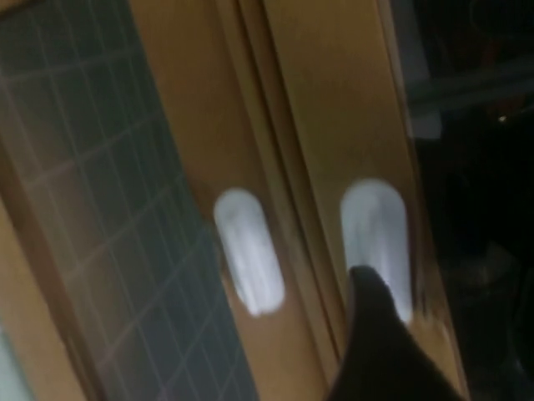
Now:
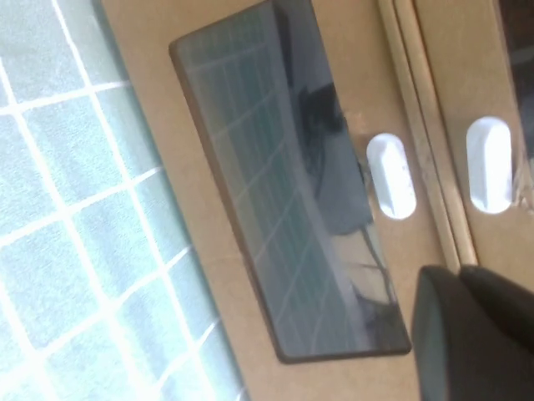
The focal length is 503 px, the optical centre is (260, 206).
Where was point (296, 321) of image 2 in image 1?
out of view
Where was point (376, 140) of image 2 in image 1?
[227, 198]
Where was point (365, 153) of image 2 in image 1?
[211, 214]
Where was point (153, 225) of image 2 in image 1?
out of view
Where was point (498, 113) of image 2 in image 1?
[387, 172]
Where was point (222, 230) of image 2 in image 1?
[36, 307]
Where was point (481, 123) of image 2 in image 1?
[363, 187]
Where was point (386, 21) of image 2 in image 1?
[227, 25]
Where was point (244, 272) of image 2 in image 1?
[70, 364]
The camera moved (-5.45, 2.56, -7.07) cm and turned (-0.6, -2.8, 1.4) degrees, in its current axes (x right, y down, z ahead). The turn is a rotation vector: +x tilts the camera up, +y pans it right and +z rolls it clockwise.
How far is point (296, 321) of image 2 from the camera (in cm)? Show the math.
Same point in image 1: out of view, so can't triangulate
Depth ≈ 27.2 cm
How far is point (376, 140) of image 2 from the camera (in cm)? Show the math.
Same point in image 1: (227, 198)
Lens distortion: small
With the camera's turn undone = (227, 198) rotated by (0.6, 2.8, -1.4) degrees = (251, 193)
Shift in x = 251 - 376 = -125 px
Pixels from centre = 251 - 260 = -9 px
Depth = (focal length * move right - pixels from centre * move ahead) / shift = (503 * (-5.45) - (-9) * (-7.07)) / (-125) = (-2741.35 - 63.63) / (-125) = -2804.98 / (-125) = 22.4 cm
